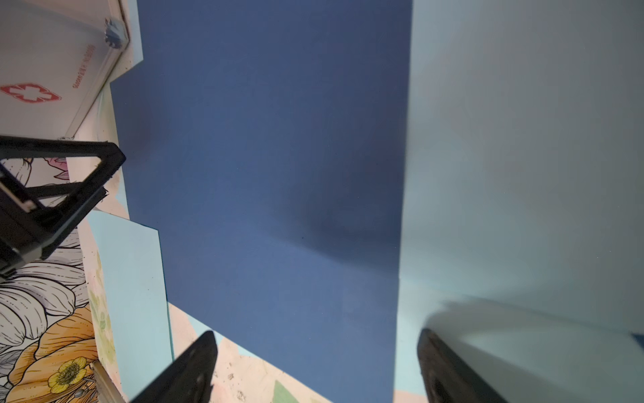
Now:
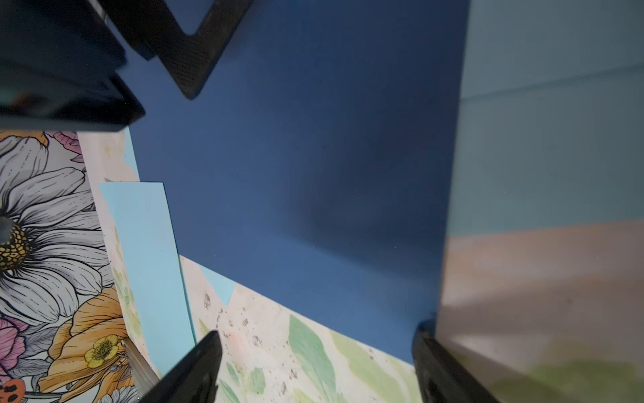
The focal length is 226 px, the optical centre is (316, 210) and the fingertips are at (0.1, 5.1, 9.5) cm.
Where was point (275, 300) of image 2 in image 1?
[261, 356]
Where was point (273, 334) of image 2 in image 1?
[257, 393]
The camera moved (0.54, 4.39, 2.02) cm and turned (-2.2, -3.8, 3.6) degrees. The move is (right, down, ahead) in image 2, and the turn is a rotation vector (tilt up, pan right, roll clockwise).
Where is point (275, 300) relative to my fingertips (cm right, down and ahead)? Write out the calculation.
Match in image 1: (261, 356)
Lens distortion: small, but non-square pixels can throw off triangulation
Estimated depth ≈ 14.9 cm
Right of the camera ≈ -2.7 cm
Down from the camera ≈ 5.5 cm
Offset = (right, down, depth) - fingertips = (-2.7, 5.5, 14.9) - (0.1, 5.1, 9.5) = (-2.8, 0.4, 5.4) cm
Between the fingers? no
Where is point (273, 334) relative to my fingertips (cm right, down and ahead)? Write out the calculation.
Match in image 1: (257, 393)
Lens distortion: small, but non-square pixels can throw off triangulation
Estimated depth ≈ 15.8 cm
Right of the camera ≈ -3.0 cm
Down from the camera ≈ 8.1 cm
Offset = (right, down, depth) - fingertips = (-3.0, 8.1, 15.8) - (0.1, 5.1, 9.5) = (-3.1, 3.0, 6.3) cm
Between the fingers? no
